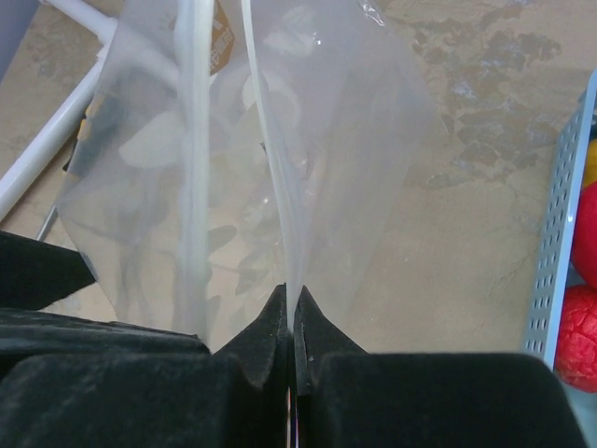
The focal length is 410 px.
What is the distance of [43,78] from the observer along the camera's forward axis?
0.49m

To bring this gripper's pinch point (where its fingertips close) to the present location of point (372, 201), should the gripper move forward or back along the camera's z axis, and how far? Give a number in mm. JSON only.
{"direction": "forward", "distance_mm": 212}

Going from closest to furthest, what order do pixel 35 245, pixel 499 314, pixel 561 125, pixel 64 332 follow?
pixel 64 332
pixel 35 245
pixel 499 314
pixel 561 125

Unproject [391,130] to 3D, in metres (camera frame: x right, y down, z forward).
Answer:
(0.085, -0.086, 0.373)

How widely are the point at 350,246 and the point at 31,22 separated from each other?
19.90 inches

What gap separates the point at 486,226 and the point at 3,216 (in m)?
0.49

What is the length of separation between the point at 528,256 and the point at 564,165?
76 mm

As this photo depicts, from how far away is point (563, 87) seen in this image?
0.35 m

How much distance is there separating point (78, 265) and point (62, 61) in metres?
0.45

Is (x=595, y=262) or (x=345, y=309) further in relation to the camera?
(x=345, y=309)

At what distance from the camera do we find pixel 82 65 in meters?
0.48

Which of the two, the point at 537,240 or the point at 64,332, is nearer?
the point at 64,332

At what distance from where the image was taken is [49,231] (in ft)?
1.42

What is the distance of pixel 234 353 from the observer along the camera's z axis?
83 mm

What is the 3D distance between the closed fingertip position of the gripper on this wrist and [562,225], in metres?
0.22

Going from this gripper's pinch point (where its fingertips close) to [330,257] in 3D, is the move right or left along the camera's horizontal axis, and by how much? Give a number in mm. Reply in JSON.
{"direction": "right", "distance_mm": 30}

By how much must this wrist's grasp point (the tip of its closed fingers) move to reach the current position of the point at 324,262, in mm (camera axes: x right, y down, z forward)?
(25, 5, 203)

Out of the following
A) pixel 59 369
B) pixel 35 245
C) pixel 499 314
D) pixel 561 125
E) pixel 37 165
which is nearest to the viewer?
pixel 59 369

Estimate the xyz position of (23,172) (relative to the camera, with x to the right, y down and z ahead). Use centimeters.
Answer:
(-29.5, -5.6, 43.1)

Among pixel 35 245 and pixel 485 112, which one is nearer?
pixel 35 245

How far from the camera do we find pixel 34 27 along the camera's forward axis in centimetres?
51.3

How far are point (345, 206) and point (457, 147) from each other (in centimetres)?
11.2

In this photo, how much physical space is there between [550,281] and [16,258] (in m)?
0.30

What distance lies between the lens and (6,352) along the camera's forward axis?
0.06 meters

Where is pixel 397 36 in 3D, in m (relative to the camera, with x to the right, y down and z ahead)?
(0.097, -0.182, 0.396)

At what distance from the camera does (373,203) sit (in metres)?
0.36

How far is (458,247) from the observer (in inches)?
13.33
